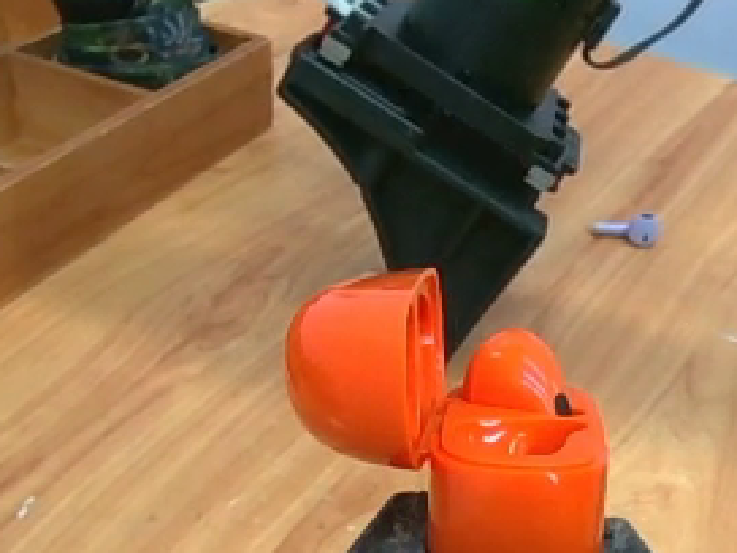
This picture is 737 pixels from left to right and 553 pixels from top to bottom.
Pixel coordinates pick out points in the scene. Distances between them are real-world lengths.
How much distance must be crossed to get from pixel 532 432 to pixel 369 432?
0.018 metres

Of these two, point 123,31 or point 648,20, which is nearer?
point 123,31

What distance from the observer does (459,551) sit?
113 millimetres

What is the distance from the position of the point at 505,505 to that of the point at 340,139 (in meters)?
0.267

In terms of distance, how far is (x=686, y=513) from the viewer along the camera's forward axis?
35.8cm

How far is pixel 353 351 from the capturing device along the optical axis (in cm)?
11.7

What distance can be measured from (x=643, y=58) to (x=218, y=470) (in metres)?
0.468

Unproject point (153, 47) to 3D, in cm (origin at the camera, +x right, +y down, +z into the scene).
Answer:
(-10.0, -10.7, 53.6)

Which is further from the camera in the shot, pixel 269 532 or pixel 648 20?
pixel 648 20

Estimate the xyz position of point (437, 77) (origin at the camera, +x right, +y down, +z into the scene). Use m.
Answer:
(0.023, -0.064, 0.354)

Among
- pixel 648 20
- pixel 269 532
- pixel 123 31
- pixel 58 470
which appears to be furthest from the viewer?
pixel 648 20

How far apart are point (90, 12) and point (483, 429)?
0.454 metres

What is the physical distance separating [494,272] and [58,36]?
274 millimetres

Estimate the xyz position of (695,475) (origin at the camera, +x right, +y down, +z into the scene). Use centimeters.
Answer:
(12.0, 7.3, 37.5)

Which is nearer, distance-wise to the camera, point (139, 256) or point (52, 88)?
point (139, 256)

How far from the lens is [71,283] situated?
46.5 centimetres

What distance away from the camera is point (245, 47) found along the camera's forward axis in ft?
1.837

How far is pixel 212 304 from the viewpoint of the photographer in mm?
455

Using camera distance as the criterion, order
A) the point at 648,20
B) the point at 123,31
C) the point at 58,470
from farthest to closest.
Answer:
the point at 648,20 > the point at 123,31 > the point at 58,470

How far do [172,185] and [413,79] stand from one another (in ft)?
0.679

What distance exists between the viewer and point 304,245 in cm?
49.8

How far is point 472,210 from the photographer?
1.215 ft

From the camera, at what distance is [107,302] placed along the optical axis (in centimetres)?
45.4
